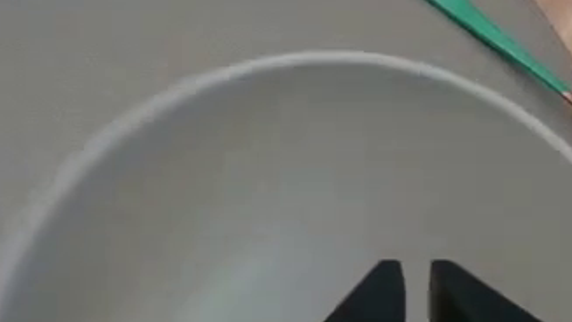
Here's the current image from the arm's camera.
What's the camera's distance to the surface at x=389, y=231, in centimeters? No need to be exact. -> 18 centimeters
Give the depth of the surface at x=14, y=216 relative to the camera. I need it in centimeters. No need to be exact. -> 20 centimeters
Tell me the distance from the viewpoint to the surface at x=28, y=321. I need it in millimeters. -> 134 millimeters
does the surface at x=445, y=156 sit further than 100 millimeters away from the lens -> Yes
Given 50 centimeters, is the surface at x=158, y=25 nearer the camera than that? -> Yes
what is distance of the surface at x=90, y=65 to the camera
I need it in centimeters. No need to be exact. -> 23 centimeters
